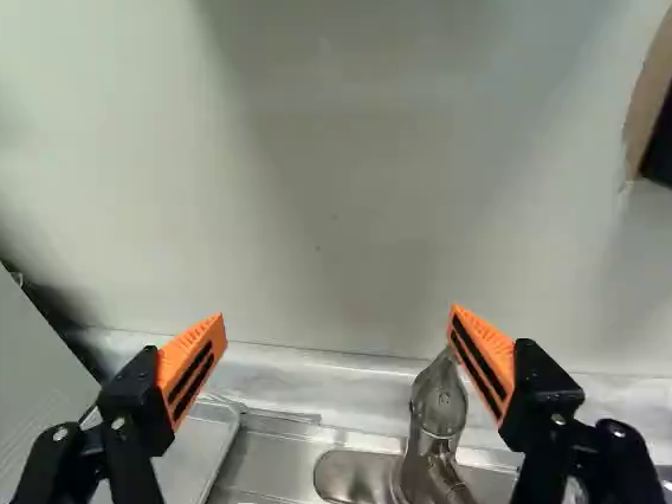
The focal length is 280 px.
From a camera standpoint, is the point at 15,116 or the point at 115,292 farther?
the point at 115,292

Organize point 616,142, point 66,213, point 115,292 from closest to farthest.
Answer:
point 616,142 → point 66,213 → point 115,292

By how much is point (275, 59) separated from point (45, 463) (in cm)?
26.2

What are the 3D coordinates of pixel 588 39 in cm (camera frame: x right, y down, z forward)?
(16.8, -14.1, 18.5)

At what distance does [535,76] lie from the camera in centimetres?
20.1

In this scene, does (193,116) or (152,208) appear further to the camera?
(152,208)

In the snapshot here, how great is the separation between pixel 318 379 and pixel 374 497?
14.5 centimetres

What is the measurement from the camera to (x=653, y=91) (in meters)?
0.193

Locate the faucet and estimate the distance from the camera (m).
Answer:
(432, 415), 0.235 m

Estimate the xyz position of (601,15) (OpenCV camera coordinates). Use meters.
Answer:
(0.171, -0.152, 0.177)

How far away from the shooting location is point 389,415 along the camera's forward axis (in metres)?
0.393

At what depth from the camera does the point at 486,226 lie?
26.6cm

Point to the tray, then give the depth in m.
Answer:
(202, 451), 0.378 m

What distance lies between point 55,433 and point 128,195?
0.284 m

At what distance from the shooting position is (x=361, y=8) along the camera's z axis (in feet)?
0.645

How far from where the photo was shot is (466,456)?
352mm

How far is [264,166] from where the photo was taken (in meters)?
0.270

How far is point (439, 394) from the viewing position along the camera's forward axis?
0.231m

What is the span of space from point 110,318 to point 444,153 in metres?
0.531
